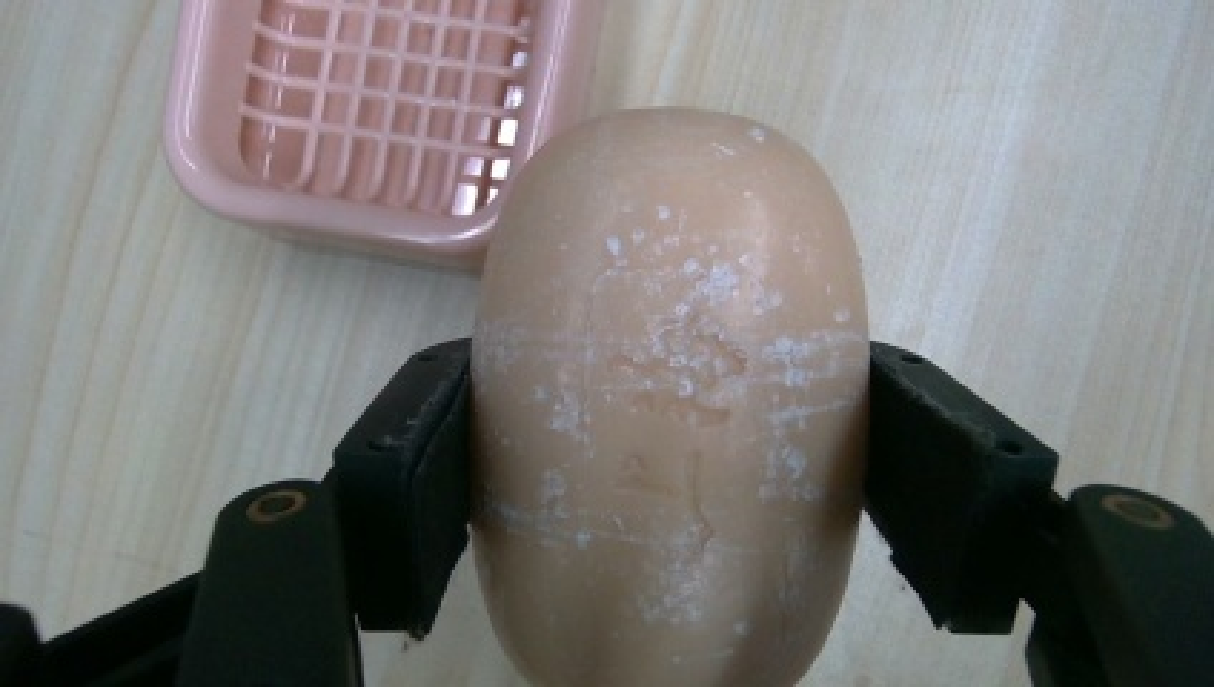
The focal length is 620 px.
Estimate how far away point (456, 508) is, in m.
0.081
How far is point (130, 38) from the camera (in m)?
0.167
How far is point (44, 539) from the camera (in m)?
0.167
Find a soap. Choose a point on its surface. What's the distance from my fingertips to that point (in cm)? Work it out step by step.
Where the fingertips would meet: pixel (660, 385), depth: about 11.4 cm
Soap: pixel (668, 387), depth: about 7.3 cm
Forward = object depth - fingertip depth = 7.3 - 11.4 = -4.1 cm
Right of the fingertips: about -0.2 cm
Down from the fingertips: about -0.2 cm
Distance = sqrt(forward^2 + right^2 + down^2) = sqrt((-4.1)^2 + (-0.2)^2 + (-0.2)^2) = 4.1 cm
